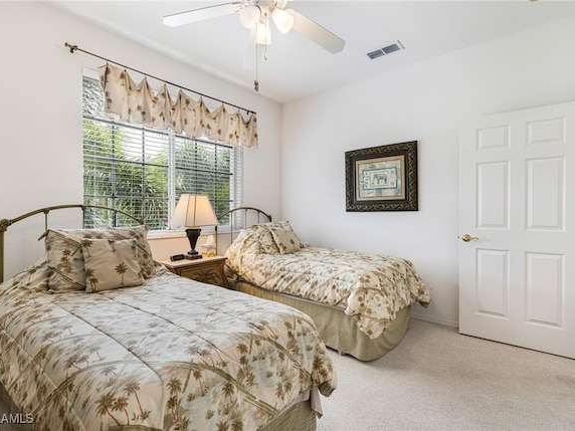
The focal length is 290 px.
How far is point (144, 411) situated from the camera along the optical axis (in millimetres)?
871

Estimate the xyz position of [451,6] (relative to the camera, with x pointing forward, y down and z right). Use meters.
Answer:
(2.42, -1.72, 1.35)

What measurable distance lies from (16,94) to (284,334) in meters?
2.66

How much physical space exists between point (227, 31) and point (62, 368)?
110 inches

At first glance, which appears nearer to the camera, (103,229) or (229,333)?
(229,333)

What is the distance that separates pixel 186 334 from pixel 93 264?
3.67ft

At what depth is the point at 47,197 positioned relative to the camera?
93.0 inches

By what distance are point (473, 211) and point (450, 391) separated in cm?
169

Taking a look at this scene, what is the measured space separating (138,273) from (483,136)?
10.7ft

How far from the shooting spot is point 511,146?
2.69 metres

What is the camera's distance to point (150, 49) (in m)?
3.01

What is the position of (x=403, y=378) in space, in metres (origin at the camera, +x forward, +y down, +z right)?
(2.18, 1.20, 0.86)

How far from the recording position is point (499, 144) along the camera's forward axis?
9.02 feet

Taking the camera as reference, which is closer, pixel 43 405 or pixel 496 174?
pixel 43 405

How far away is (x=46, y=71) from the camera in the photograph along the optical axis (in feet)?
7.75

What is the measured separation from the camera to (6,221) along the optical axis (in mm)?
2054

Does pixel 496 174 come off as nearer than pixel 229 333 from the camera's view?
No

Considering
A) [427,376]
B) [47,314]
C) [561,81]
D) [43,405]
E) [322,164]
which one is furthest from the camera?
[322,164]

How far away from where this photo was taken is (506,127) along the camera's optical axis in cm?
272

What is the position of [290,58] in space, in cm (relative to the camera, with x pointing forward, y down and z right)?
(320, -171, 3)

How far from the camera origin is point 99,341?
3.85ft

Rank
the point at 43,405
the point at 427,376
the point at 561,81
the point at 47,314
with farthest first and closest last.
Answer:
the point at 561,81, the point at 427,376, the point at 47,314, the point at 43,405

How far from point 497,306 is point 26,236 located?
4.09 m
